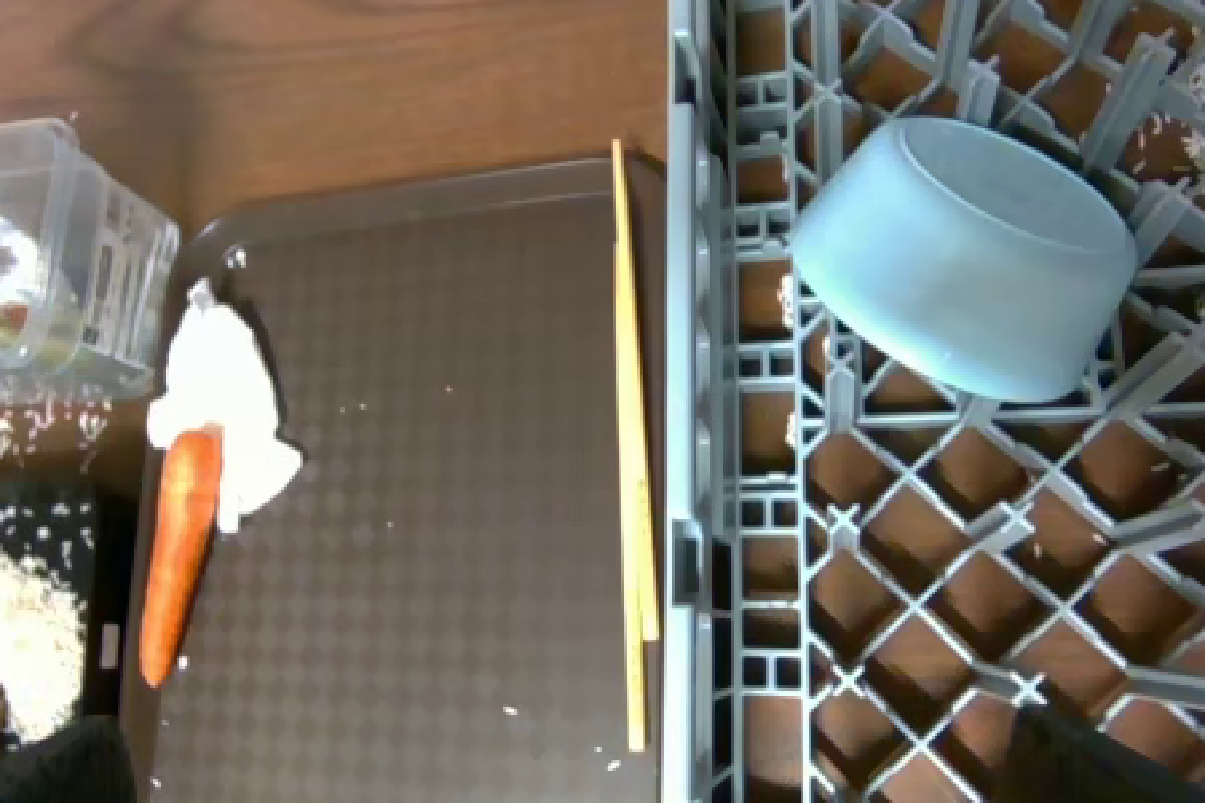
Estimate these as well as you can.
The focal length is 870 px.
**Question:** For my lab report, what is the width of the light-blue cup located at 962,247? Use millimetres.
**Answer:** 102

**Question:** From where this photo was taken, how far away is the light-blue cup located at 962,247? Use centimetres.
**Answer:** 26.6

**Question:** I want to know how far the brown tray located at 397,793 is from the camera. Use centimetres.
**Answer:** 41.5

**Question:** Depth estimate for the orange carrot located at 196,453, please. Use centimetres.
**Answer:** 45.8

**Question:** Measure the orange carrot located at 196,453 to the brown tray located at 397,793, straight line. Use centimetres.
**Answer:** 20.4

